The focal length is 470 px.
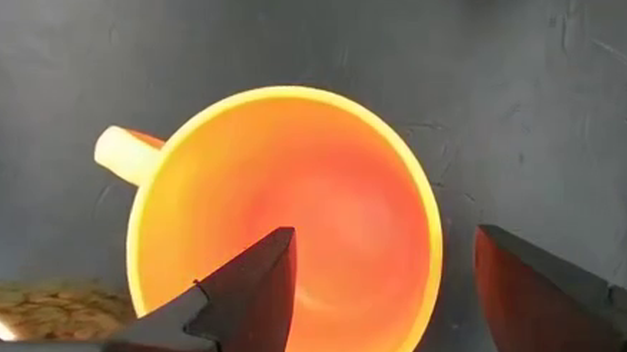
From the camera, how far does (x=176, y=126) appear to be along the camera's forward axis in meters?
0.236

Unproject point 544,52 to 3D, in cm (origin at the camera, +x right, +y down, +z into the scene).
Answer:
(10.1, -5.4, 19.6)

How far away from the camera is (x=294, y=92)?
12.4cm

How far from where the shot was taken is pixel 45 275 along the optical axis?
24.0 centimetres

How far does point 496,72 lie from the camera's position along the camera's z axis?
7.86 inches

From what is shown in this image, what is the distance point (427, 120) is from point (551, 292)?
0.460ft

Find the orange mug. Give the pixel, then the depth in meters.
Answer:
[345,221], 0.198 meters

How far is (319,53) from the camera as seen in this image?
0.729 feet

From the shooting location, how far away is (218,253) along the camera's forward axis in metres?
0.164

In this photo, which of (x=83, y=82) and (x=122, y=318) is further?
(x=83, y=82)

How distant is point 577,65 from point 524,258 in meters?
0.146

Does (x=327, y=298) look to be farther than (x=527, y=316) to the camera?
Yes

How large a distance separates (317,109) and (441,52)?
103mm

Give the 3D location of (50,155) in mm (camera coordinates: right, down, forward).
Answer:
(-139, -11, 252)

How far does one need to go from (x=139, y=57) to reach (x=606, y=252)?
239mm

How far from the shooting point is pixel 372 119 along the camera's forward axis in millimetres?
116

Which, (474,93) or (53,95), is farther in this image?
(53,95)

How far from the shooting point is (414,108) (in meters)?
0.206
